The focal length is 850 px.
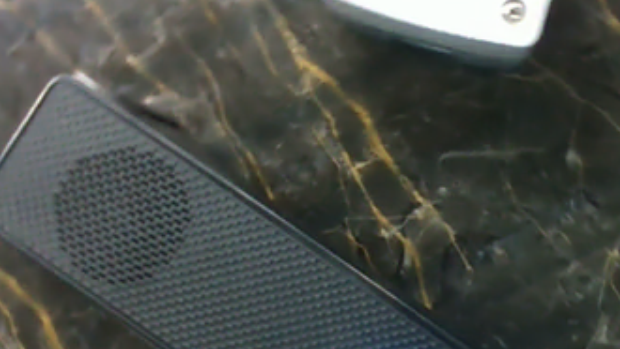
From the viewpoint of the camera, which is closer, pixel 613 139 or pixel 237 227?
pixel 237 227

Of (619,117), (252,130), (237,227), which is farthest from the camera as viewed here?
(252,130)

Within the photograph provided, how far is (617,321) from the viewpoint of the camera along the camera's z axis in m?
0.309

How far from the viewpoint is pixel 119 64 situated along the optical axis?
33.9cm

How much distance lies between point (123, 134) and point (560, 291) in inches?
6.58

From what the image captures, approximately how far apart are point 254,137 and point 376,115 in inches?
1.88

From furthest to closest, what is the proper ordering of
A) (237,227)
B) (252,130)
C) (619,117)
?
(252,130) > (619,117) > (237,227)

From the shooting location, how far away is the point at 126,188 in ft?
0.925

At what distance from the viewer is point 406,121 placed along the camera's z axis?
1.056 ft

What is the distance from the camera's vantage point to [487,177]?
1.040 ft

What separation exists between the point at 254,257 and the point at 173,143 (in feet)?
0.146

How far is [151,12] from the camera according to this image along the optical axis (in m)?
0.337

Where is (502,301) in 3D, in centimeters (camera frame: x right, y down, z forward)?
(7.3, 4.8, 31.6)

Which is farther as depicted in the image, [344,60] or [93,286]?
[344,60]

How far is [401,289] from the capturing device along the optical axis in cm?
32.2

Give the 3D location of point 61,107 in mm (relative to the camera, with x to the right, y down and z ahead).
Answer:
(-78, -21, 285)

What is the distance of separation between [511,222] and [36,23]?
7.76 inches

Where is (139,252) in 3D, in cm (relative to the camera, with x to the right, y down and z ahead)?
(-5.4, 2.5, 28.0)

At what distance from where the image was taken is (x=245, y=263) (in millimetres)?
274

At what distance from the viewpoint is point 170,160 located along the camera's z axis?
0.278 metres

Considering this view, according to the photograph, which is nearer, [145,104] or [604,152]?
[604,152]

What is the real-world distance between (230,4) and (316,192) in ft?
0.258

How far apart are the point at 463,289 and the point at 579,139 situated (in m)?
0.072
